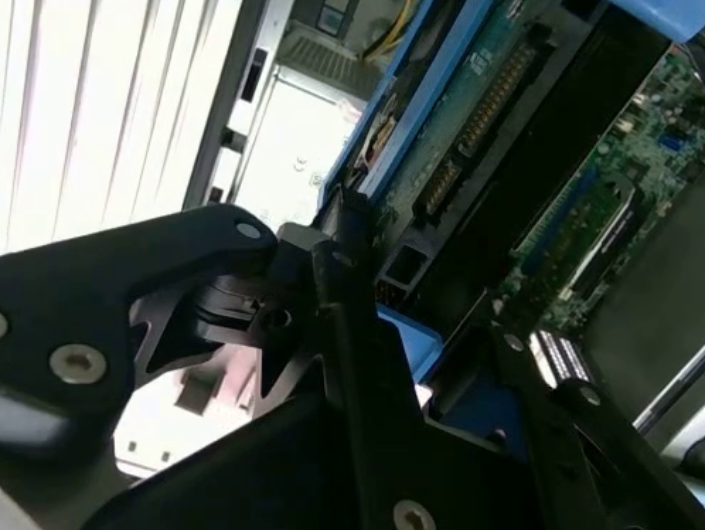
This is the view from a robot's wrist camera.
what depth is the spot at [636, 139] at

44.3 cm

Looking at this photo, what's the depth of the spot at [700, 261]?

40.2 cm

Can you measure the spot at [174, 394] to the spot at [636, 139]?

51.2 cm

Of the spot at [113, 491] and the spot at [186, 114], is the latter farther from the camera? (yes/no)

yes

